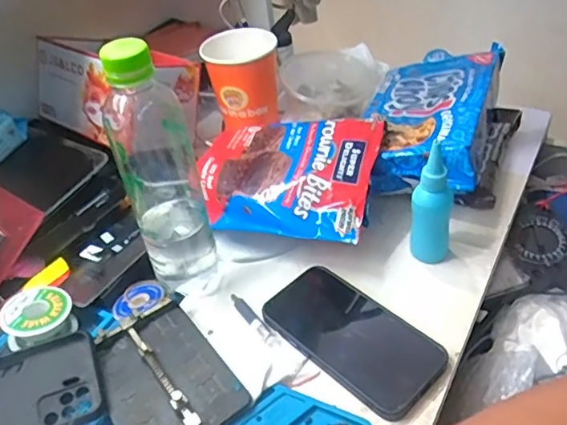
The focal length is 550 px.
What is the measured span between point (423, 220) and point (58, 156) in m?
0.441

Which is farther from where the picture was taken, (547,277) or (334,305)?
(547,277)

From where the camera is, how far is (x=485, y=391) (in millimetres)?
467

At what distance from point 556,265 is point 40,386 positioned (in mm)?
481

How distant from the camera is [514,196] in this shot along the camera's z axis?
1.843 ft

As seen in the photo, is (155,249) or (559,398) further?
(155,249)

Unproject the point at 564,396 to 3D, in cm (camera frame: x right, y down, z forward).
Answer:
(16.5, 10.8, 31.7)

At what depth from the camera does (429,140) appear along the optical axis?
1.722 ft

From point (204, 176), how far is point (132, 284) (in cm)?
12.8

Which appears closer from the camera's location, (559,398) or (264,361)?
(559,398)

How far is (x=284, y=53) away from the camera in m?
0.829

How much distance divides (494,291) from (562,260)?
80mm

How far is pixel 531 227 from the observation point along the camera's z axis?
58.2cm

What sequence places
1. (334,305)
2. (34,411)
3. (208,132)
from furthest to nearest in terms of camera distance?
(208,132)
(334,305)
(34,411)

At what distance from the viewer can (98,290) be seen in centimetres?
51.6

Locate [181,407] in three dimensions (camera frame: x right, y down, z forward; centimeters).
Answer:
(-7.3, 14.0, 40.2)

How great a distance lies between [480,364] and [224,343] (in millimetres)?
231

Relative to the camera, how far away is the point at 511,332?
20.19 inches

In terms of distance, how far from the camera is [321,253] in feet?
1.712

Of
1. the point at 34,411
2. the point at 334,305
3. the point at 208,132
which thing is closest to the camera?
the point at 34,411

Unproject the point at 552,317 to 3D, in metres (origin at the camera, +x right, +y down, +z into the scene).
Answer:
(0.245, 0.096, 0.494)

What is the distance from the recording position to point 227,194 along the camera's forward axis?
1.815 feet

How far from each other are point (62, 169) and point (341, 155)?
0.351 metres
